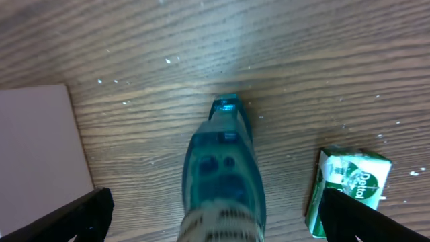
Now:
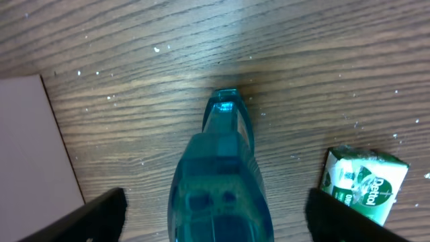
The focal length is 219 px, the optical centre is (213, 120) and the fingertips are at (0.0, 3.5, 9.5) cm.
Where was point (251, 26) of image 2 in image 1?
[249, 41]
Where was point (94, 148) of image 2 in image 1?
[109, 149]
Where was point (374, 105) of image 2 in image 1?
[359, 109]
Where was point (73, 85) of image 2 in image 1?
[94, 92]
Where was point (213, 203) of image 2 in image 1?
[218, 166]
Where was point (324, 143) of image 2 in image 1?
[316, 143]
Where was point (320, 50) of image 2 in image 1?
[308, 61]
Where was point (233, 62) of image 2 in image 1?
[234, 71]
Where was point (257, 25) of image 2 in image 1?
[254, 40]
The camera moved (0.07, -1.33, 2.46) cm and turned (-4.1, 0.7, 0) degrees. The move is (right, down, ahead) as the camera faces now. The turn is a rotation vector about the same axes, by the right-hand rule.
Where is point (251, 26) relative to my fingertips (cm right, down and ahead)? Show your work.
Match in image 1: (249, 41)
Lens distortion: small
With the camera's turn undone = (249, 41) rotated by (4.1, -0.7, 0) degrees = (247, 23)
Shift in x = 247 - 251 = -4 px, too small to triangulate
Estimated depth ~ 17.2 cm
Right of the camera = (x - centre x) * depth / focal length = (251 - 213) * 17.2 / 219 = 3.0 cm
Down from the camera = (y - centre y) * depth / focal length = (26 - 120) * 17.2 / 219 = -7.4 cm
Offset = (right, down, depth) - fingertips = (3.0, -7.4, 17.2) - (0.0, 3.5, 9.5) = (3.0, -10.9, 7.7) cm
Between the fingers? no
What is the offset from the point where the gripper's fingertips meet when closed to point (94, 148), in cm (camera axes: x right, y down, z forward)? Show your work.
Match in image 1: (109, 149)
Lens distortion: small
With the camera's turn undone = (109, 149) rotated by (4.1, -0.7, 0) degrees = (106, 133)
Shift in y = 133 - 148 = -15 px
Pixels from centre = 133 - 120 = 13 px
Depth = (focal length * move down - pixels from centre * move ahead) / shift = (219 * (-1.33) - 13 * 2.46) / (-15) = (-291.27 - 31.98) / (-15) = -323.25 / (-15) = 21.6 cm
Right of the camera = (x - centre x) * depth / focal length = (94 - 213) * 21.6 / 219 = -11.7 cm
Down from the camera = (y - centre y) * depth / focal length = (148 - 120) * 21.6 / 219 = 2.8 cm
Offset = (right, down, depth) - fingertips = (-11.7, 2.8, 21.6) - (0.0, 3.5, 9.5) = (-11.7, -0.7, 12.1) cm
Between the fingers? no
